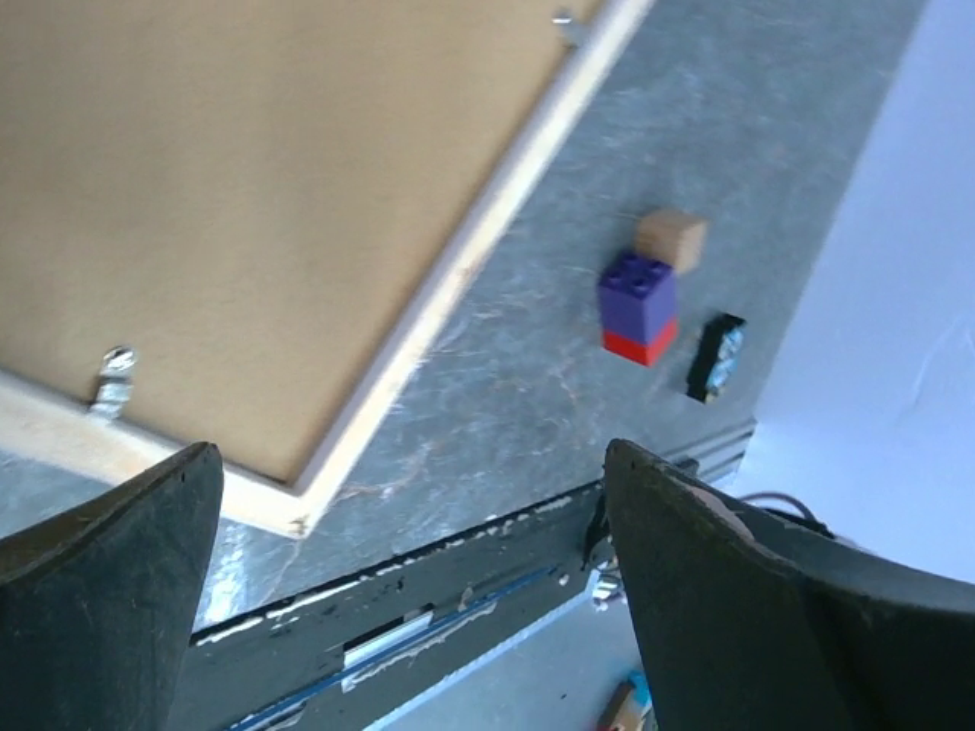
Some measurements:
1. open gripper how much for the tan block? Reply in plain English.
Approximately 3.9 centimetres.
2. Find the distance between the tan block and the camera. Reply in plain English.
The camera is 37.2 centimetres from the tan block.
